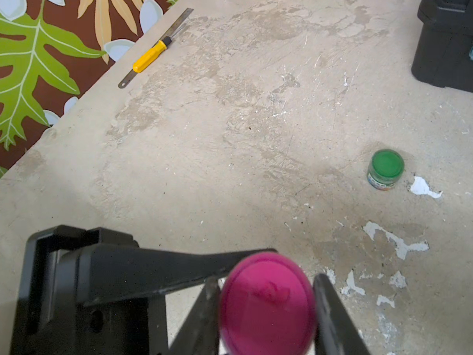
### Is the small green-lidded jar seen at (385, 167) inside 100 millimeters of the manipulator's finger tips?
no

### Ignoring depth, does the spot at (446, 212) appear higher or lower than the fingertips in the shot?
higher

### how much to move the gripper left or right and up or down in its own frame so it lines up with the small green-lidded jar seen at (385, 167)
right 128 millimeters, down 59 millimeters

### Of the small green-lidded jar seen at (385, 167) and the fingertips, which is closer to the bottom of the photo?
the fingertips

